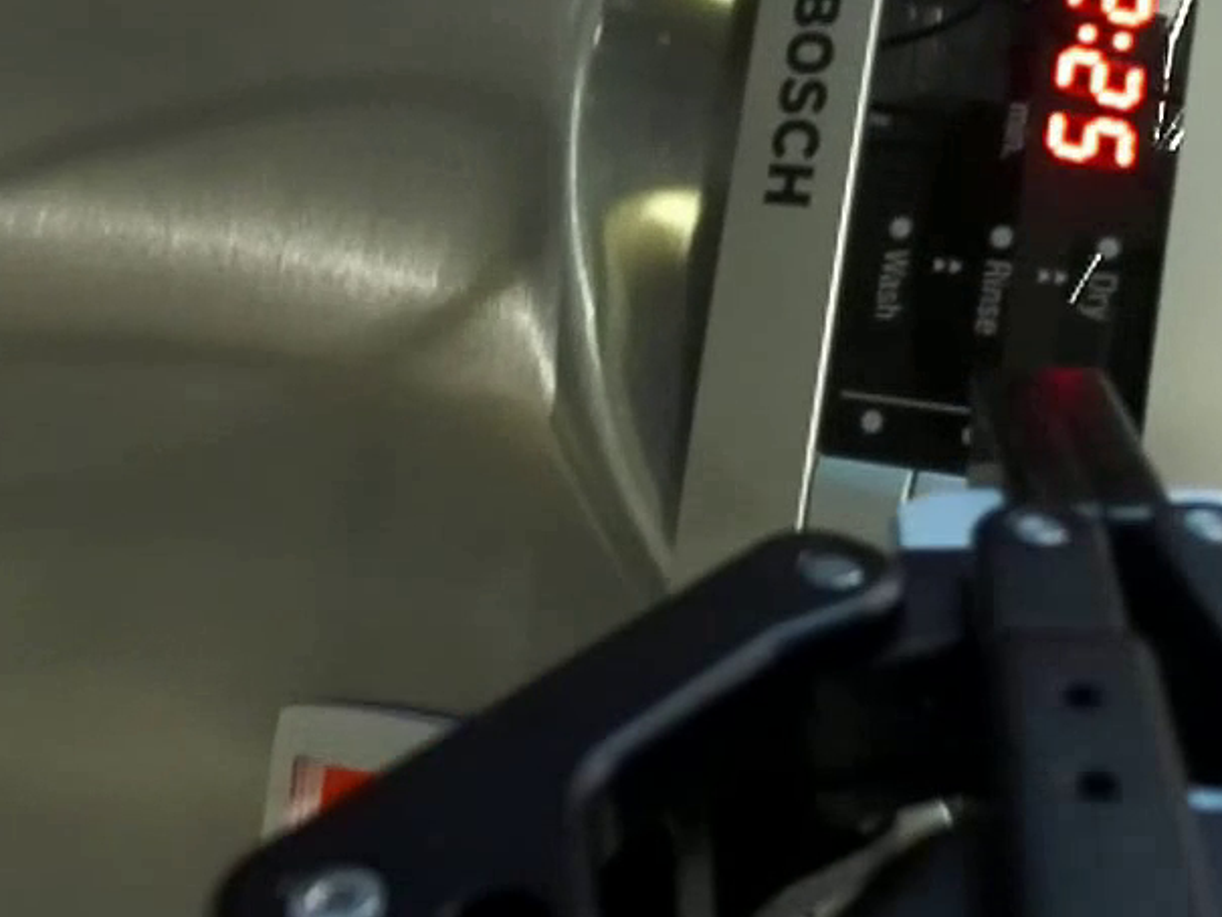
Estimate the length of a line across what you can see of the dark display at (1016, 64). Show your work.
Actual size ~ 4.4 cm
Edge pixels: (880, 46), (1184, 87)
Size in the image = sqrt((1184 - 880)**2 + (87 - 46)**2) = 307 px
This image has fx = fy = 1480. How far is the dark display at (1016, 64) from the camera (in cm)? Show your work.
Distance from the camera = focal length * actual size / size in the image = 1480 * 4.4 / 307 = 21.2 cm
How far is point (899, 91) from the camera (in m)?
0.219
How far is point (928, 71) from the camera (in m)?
0.219
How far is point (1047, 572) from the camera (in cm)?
12.1
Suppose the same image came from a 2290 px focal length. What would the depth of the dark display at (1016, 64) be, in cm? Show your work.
Distance from the camera = focal length * actual size / size in the image = 2290 * 4.4 / 307 = 32.8 cm
